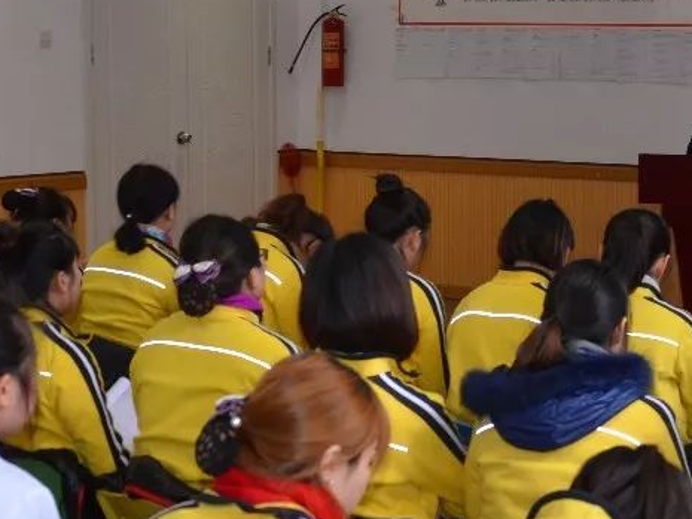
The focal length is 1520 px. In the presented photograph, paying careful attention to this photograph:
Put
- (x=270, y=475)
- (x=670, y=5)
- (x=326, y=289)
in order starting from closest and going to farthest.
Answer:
(x=270, y=475)
(x=326, y=289)
(x=670, y=5)

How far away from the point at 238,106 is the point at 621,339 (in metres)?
5.95

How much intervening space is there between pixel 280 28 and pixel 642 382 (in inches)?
262

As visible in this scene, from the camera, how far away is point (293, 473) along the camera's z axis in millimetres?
1784

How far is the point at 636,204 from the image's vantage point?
7938mm

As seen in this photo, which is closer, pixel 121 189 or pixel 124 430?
pixel 124 430

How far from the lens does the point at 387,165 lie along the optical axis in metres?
8.64

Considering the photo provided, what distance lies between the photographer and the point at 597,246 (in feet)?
26.0

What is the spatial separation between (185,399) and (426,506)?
0.57 m

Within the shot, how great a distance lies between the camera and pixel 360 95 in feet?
28.6

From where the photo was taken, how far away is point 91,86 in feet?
25.3

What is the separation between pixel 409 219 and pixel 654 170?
1118 millimetres

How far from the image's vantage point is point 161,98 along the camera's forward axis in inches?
319

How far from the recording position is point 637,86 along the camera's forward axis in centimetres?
774

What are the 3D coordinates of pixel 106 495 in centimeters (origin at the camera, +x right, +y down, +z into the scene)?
(-44, 43, 285)

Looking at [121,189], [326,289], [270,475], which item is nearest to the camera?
[270,475]

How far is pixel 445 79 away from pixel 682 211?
3.58 m

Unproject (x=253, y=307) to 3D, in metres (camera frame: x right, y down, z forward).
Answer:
(-0.19, 0.10, 3.21)

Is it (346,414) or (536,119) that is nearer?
(346,414)

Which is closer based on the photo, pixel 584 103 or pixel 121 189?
pixel 121 189

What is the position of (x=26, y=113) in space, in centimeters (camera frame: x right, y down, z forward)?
(-150, -69, 739)

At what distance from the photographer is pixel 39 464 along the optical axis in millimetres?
2952

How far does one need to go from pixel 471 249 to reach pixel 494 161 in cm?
51
